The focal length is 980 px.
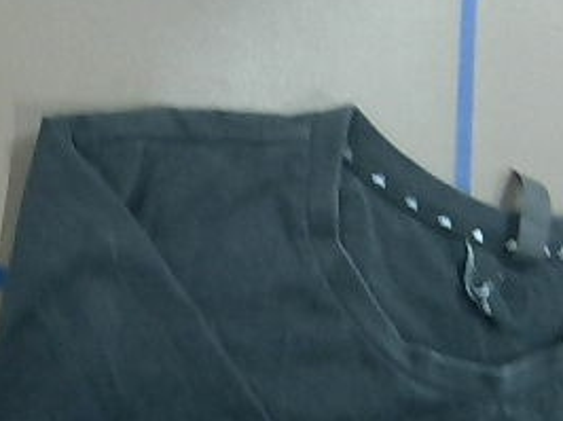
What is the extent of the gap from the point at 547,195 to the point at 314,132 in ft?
0.404

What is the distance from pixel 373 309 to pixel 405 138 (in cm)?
8.5

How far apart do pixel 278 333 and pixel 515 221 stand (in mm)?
137

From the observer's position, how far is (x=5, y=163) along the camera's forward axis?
0.365 meters

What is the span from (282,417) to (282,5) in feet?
0.597

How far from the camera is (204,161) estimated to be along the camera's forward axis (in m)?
0.399

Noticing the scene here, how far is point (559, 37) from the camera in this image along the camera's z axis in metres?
0.509

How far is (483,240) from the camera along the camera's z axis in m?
0.451

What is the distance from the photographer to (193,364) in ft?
1.202

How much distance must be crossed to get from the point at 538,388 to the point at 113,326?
0.638 ft

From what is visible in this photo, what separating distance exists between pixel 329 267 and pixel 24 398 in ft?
0.446

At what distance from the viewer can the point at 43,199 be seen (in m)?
0.364

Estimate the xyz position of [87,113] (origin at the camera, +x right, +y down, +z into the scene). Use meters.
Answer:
(-0.076, -0.038, 0.386)

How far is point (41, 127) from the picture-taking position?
1.224 feet

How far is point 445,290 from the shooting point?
0.432 metres

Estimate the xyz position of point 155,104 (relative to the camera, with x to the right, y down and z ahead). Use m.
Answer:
(-0.051, -0.043, 0.400)

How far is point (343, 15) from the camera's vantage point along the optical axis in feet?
1.492

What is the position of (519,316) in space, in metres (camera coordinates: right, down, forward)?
(0.106, 0.048, 0.447)
